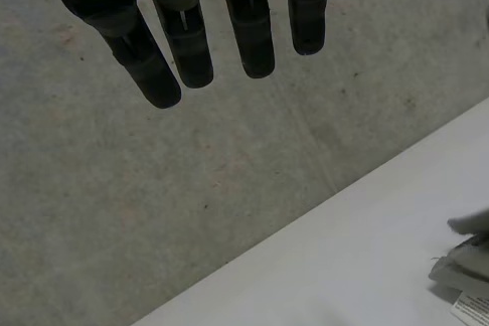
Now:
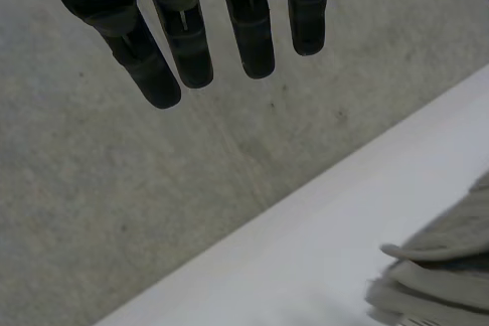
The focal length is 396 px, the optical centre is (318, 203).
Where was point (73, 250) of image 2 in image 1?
[162, 225]
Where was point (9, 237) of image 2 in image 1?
[108, 211]
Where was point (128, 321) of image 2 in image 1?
[212, 292]
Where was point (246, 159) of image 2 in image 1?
[317, 144]
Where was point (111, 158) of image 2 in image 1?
[196, 141]
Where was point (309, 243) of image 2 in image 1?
[390, 223]
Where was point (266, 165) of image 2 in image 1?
[336, 150]
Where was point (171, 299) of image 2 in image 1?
[253, 273]
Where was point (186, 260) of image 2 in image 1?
[260, 239]
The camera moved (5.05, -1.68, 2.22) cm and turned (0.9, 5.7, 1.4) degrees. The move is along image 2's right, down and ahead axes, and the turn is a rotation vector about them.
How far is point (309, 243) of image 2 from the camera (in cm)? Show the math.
Match in image 1: (390, 223)
Lens distortion: small
With the camera's turn undone = (390, 223) rotated by (-0.9, -5.7, -1.4) degrees = (350, 228)
Parallax in x = 350 - 309 = 41 px
Pixels from centre = 350 - 318 = 32 px
Depth = (focal length × move right - pixels from centre × move ahead) / parallax = (396 × 5.05 - 32 × 2.22) / 41 = (1999.8 - 71.04) / 41 = 1928.76 / 41 = 47.0 cm
